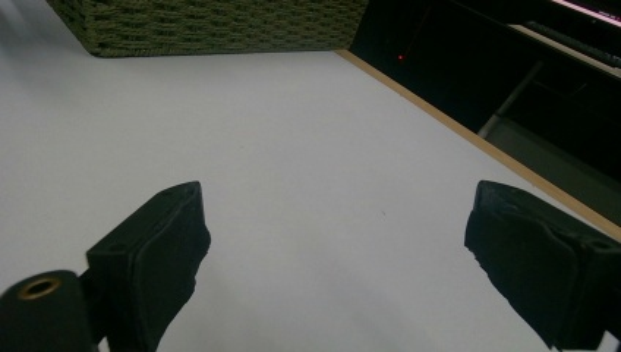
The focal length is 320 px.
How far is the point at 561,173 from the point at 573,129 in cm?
19.4

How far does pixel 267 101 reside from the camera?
1.049 ft

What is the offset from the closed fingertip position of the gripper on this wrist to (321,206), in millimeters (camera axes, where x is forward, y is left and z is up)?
(121, 0, -16)

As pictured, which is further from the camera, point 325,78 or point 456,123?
point 456,123

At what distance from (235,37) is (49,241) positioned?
11.42 inches

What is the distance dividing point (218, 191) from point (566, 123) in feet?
5.324

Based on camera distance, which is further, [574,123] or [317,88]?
[574,123]

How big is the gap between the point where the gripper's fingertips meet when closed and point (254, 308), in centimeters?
8.7

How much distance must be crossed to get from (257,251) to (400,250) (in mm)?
104

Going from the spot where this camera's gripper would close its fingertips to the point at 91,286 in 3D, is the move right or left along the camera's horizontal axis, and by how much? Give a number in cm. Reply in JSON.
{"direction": "left", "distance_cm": 5.3}

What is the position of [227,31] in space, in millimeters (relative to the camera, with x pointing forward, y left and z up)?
(356, 92, 162)

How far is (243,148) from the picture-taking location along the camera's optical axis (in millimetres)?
253

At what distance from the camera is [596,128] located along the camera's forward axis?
1279 mm

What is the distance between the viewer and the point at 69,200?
0.562 feet

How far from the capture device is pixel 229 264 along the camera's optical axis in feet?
0.575

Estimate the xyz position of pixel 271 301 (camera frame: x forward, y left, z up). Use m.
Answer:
(0.168, 0.020, -0.066)

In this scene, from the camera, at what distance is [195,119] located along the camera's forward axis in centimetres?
26.0

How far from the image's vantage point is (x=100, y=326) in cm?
6.2

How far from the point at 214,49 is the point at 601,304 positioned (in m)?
0.379

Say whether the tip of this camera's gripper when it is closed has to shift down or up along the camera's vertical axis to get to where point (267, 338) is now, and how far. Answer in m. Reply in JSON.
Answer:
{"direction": "down", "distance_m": 0.072}

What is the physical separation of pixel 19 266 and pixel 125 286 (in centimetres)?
12.4

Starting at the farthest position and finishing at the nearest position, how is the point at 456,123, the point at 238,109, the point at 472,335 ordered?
the point at 456,123 > the point at 238,109 > the point at 472,335

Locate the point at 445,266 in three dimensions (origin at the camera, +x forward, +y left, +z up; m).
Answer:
(0.229, -0.098, -0.065)

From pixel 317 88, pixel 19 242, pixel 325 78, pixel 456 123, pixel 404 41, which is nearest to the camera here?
pixel 19 242

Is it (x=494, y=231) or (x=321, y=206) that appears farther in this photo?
(x=321, y=206)

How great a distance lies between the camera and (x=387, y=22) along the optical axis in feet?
5.483

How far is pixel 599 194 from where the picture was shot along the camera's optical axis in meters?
1.322
